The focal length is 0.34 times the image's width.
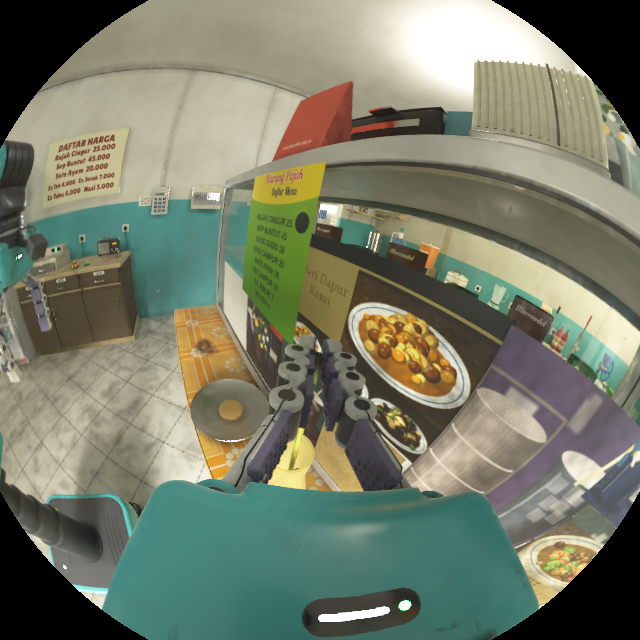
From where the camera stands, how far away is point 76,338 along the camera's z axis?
3.640 ft

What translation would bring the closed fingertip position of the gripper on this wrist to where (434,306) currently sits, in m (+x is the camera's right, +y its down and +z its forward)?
(0.099, -0.040, 0.023)

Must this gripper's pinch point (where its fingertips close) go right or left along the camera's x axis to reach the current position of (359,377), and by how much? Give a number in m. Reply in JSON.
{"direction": "right", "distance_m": 0.022}

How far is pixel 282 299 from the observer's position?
1.259 feet

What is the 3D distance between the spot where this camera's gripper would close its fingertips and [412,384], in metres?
0.110

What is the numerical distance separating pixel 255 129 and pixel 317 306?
2.588m

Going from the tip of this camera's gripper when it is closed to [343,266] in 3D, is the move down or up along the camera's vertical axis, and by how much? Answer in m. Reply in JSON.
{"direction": "up", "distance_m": 0.092}

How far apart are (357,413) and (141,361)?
2072 mm

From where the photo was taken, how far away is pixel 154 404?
113.2cm

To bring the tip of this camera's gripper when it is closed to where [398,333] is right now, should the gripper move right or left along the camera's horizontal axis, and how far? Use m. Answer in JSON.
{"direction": "right", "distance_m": 0.078}

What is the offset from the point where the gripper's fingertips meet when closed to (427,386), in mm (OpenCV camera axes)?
(102, 34, 35)

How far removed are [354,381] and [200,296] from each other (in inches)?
104.55

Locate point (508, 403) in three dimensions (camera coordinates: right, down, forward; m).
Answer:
(0.147, 0.065, 0.117)

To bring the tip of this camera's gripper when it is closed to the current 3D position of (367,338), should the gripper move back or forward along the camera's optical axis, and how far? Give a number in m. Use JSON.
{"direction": "forward", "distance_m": 0.091}

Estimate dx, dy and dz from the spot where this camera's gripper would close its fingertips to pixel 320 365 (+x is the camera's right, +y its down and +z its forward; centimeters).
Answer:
(0.2, 0.5, 1.3)

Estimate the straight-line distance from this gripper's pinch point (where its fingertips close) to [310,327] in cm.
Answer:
18.0

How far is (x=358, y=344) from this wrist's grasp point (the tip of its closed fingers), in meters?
0.113

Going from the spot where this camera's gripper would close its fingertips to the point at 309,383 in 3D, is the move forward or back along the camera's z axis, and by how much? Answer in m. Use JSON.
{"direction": "back", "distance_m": 0.046}

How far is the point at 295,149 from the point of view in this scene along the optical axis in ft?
1.097

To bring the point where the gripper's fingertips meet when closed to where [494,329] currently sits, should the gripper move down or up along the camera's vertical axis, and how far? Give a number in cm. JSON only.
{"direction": "up", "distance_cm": 2.1}
